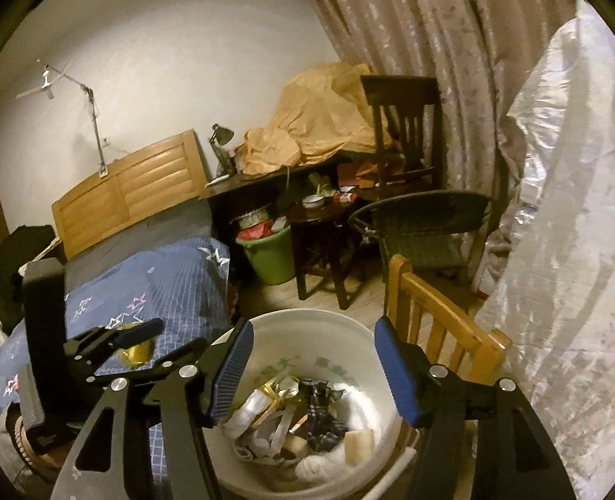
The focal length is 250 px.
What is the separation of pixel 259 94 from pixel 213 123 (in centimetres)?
42.0

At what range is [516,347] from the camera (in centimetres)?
24.3

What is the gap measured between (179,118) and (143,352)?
5.996ft

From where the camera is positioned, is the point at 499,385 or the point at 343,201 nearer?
the point at 499,385

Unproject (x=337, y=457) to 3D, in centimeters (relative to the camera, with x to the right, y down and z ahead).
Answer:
(4.2, 30.4, 27.5)

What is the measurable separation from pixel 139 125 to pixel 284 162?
1285 mm

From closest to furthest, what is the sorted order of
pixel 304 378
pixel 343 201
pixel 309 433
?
1. pixel 309 433
2. pixel 304 378
3. pixel 343 201

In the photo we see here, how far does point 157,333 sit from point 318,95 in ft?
4.70

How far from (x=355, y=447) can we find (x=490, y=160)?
99.6 cm

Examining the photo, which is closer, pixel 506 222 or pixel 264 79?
pixel 506 222

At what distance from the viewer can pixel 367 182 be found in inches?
48.33

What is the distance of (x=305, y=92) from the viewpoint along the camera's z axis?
53.13 inches

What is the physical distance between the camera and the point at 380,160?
981mm

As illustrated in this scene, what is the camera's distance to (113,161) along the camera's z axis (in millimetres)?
1440

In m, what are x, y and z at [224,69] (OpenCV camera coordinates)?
(-0.652, -1.408, 1.513)

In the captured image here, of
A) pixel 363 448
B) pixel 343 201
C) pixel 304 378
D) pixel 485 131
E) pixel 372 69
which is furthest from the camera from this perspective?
pixel 372 69

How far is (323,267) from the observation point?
129.2 centimetres

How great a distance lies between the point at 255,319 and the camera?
1.087ft

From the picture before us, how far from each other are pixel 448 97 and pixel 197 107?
168.5 cm

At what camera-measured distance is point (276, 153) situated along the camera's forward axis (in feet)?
4.49

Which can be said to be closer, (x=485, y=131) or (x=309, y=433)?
(x=309, y=433)

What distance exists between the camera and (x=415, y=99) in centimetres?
82.5

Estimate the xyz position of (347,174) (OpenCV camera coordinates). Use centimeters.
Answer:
(20.7, -39.7, 127.5)
